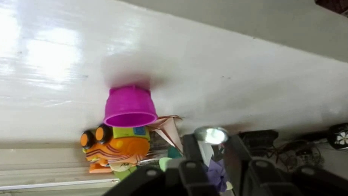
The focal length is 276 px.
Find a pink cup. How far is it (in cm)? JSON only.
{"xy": [130, 103], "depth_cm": 28.0}
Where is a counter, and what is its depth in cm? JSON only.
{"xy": [13, 103], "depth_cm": 31.0}
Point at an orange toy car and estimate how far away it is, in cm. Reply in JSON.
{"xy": [124, 148], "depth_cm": 41.9}
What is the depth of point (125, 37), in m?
0.208
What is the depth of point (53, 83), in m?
0.270
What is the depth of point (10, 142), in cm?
46.5
